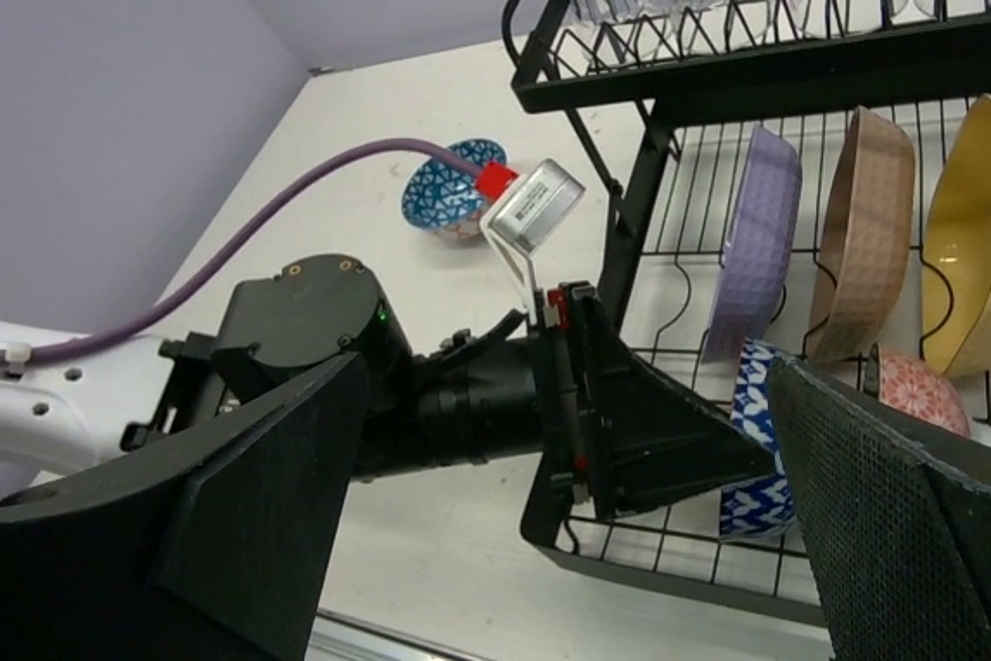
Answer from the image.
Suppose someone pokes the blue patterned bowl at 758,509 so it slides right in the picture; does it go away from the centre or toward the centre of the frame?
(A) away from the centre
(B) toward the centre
(A) away from the centre
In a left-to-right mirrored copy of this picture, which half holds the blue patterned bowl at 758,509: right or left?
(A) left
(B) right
(A) left
